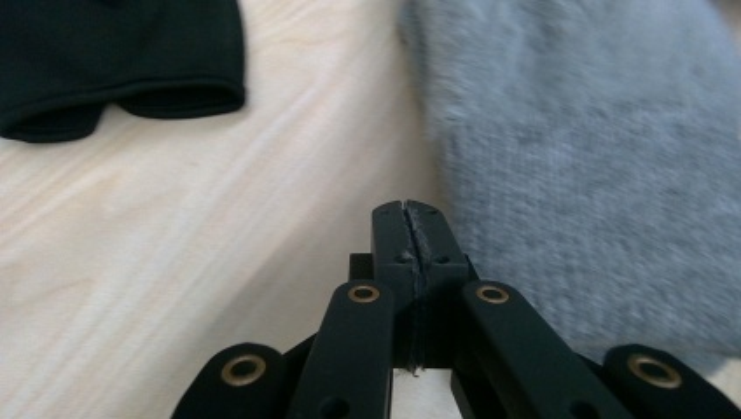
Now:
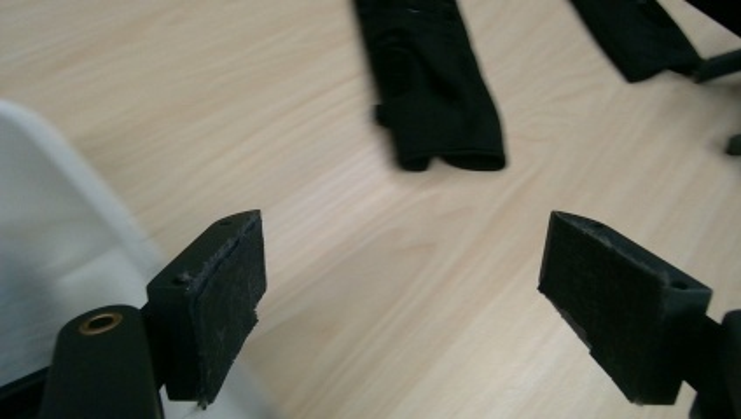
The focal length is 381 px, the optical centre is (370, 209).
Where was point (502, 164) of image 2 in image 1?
[242, 98]
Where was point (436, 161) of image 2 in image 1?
[110, 115]
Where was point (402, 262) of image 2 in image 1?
[24, 327]
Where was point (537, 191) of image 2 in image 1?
[313, 133]
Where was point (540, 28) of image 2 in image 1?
out of view
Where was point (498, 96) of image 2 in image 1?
out of view
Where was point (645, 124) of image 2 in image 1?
out of view
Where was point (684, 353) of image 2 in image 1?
on the gripper
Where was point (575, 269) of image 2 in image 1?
on the gripper
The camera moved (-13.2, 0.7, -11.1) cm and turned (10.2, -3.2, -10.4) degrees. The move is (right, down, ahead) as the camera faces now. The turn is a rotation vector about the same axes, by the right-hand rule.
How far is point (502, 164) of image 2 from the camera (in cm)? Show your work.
Match in image 1: (242, 98)
Lens distortion: small
Corrected for the turn = (242, 98) rotated by (-10.2, 3.2, 10.4) degrees = (285, 151)
Shift in x = 285 - 502 = -217 px
Pixels from centre = 285 - 370 = -85 px
Depth = (focal length * move right - pixels from centre * move ahead) / shift = (381 * (-13.2) - (-85) * (-11.1)) / (-217) = (-5029.2 - 943.5) / (-217) = -5972.7 / (-217) = 27.5 cm
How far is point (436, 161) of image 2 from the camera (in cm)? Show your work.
Match in image 1: (110, 115)
Lens distortion: small
Corrected for the turn = (110, 115) rotated by (-10.2, 3.2, 10.4) degrees = (162, 146)
Shift in x = 162 - 436 = -274 px
Pixels from centre = 162 - 370 = -208 px
Depth = (focal length * move right - pixels from centre * move ahead) / shift = (381 * (-13.2) - (-208) * (-11.1)) / (-274) = (-5029.2 - 2308.8) / (-274) = -7338 / (-274) = 26.8 cm
